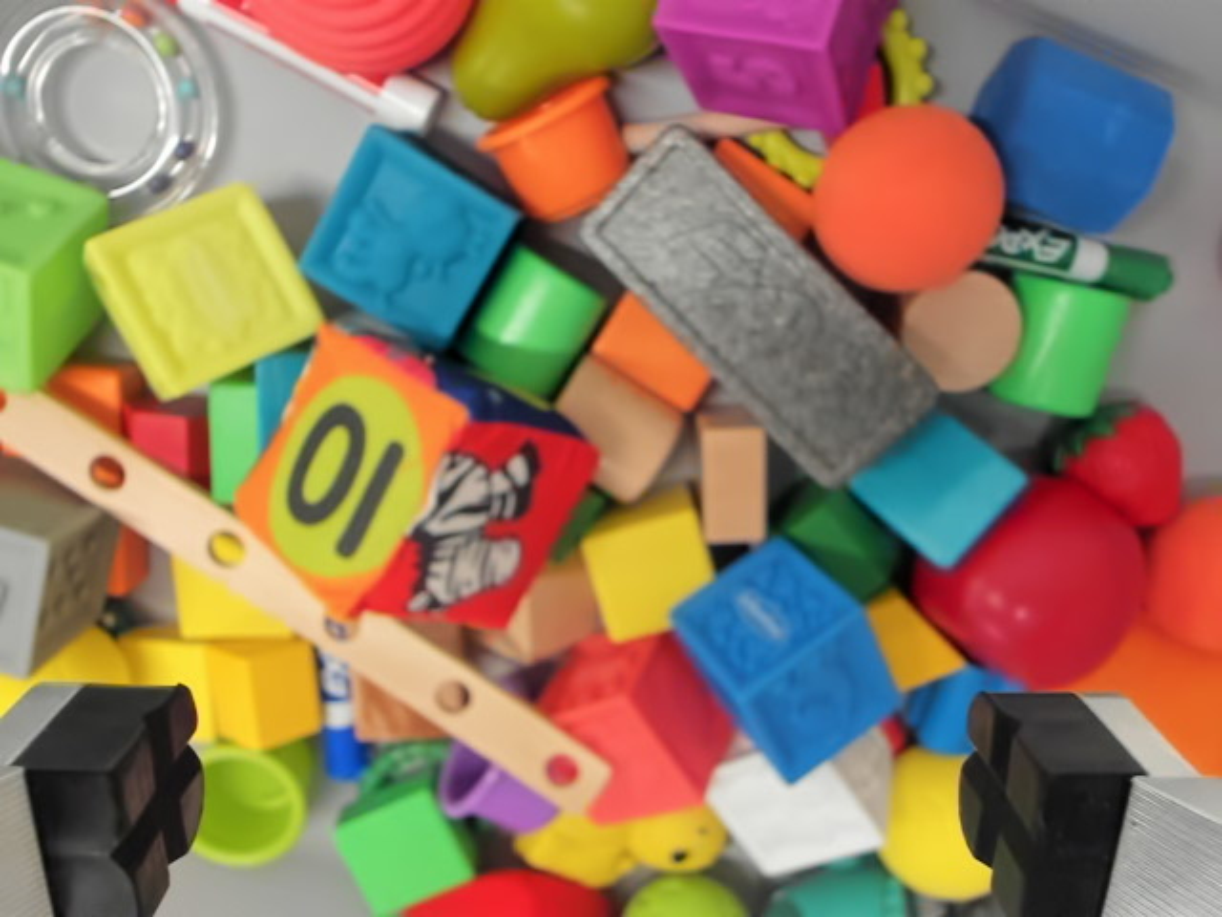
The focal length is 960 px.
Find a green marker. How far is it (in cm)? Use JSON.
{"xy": [1028, 247], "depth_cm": 36.4}
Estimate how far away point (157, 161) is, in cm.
34.5
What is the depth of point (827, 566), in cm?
37.4
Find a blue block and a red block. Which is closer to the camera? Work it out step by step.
Blue block: at (1079, 128), depth ≈ 32.0 cm
Red block: at (634, 698), depth ≈ 35.4 cm
Comparison: 32.0 < 35.4
Closer: blue block
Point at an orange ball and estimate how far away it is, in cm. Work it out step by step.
Position in the image: (909, 191)
Opposite edges: (816, 198), (1003, 198)
Size in pixels = 1003 - 816 = 187 px
Actual size ≈ 5.8 cm
Distance from the camera = focal length · actual size / size in pixels = 960 · 5.8 / 187 = 29.8 cm
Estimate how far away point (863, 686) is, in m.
0.35
